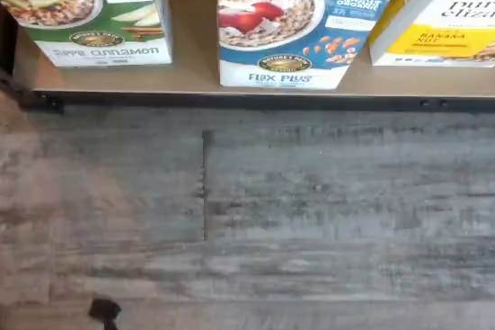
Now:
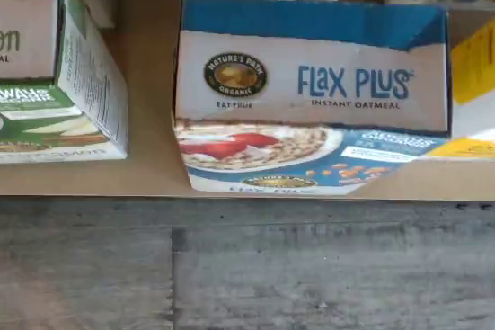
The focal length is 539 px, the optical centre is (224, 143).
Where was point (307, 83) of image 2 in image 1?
out of view
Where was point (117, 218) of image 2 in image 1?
[160, 122]
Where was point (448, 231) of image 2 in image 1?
[417, 131]
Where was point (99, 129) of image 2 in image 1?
[160, 21]
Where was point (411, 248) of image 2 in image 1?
[387, 145]
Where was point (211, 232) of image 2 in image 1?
[233, 133]
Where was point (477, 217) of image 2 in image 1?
[440, 121]
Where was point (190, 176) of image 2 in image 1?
[221, 65]
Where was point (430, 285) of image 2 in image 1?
[403, 172]
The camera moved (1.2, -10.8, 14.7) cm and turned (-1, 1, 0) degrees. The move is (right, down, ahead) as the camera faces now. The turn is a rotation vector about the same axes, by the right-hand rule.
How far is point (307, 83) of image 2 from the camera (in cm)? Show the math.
Match in image 1: out of view, so can't triangulate
Estimated depth ≈ 24.8 cm
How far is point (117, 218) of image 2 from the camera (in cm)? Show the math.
Match in image 1: (160, 122)
Lens distortion: small
Corrected for the turn = (160, 122) rotated by (1, -1, 0) degrees = (150, 113)
Shift in y = 113 - 218 = -105 px
Pixels from centre = 113 - 143 = -30 px
Depth = (focal length * move down - pixels from centre * move ahead) / shift = (539 * (-10.8) - (-30) * 14.7) / (-105) = (-5821.2 - (-441)) / (-105) = -5380.2 / (-105) = 51.2 cm
